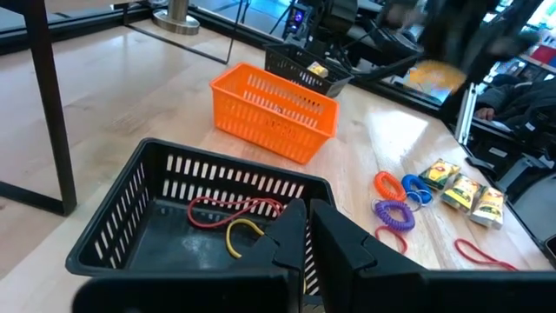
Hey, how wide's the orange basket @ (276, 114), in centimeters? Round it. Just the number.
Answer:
15
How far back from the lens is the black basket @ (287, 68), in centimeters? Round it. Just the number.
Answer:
52
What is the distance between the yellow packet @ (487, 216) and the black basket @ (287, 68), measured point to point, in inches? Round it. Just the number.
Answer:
15
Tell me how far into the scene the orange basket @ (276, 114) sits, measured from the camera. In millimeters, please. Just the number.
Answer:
317
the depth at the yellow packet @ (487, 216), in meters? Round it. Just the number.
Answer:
0.37
